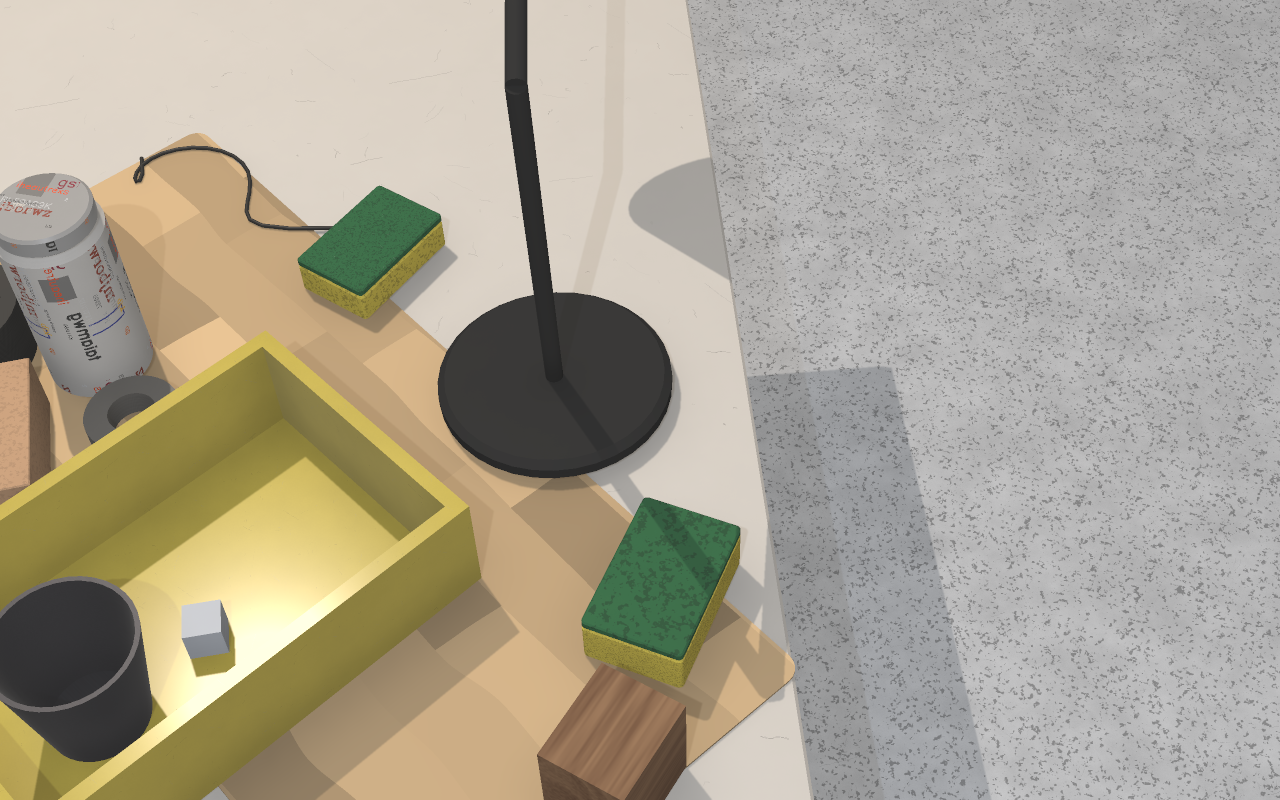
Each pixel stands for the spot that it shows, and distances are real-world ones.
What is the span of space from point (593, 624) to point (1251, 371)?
51.31 inches

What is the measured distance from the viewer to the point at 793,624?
5.979 feet

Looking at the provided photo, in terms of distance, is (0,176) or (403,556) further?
(0,176)

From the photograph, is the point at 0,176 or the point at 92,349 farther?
the point at 0,176

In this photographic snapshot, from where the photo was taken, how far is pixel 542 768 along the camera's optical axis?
2.981 feet

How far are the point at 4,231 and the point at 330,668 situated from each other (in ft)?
1.120

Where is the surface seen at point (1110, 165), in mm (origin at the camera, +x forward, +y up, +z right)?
(2269, 313, 629)

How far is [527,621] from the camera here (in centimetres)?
103.3

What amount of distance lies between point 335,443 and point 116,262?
0.186 meters

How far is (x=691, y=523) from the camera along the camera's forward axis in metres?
1.030

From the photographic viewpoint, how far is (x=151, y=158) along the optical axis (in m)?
1.307

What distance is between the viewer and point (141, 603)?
1.045m

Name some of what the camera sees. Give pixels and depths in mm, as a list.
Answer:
- sponge (661, 592): 998 mm

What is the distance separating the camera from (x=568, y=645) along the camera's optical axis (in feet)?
3.349

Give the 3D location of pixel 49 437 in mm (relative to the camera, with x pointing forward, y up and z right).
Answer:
(1132, -25, -394)

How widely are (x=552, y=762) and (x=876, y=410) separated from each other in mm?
1173

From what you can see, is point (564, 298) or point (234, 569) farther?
point (564, 298)

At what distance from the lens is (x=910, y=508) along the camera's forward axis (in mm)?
1916
